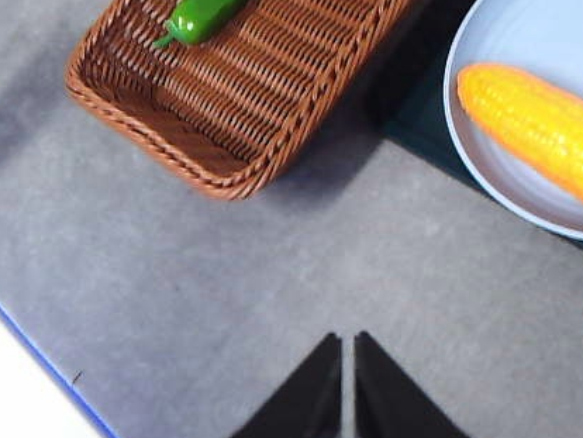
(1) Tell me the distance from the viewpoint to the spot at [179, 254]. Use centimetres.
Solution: 44 centimetres
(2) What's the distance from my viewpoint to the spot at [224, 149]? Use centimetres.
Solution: 44 centimetres
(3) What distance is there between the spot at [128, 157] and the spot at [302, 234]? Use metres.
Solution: 0.16 metres
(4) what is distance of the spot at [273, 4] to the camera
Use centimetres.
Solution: 47 centimetres
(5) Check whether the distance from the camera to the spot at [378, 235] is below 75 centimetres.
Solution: Yes
